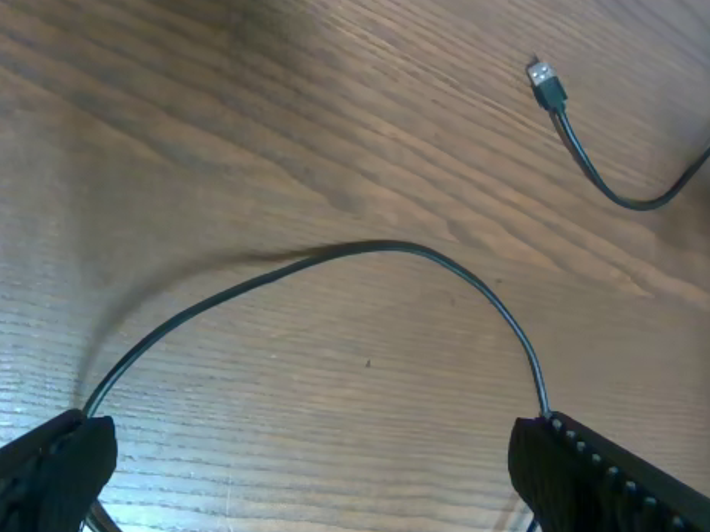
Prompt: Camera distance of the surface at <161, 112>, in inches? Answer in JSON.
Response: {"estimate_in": 8.7}

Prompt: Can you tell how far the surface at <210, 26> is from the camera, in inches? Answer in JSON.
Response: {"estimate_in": 9.1}

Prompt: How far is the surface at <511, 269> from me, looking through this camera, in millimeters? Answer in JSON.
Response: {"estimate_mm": 331}

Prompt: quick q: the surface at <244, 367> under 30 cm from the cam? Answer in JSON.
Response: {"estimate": true}

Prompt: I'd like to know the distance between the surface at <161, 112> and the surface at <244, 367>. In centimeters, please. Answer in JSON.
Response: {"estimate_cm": 12.9}

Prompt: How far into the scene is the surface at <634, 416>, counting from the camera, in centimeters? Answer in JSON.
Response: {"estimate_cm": 40.0}

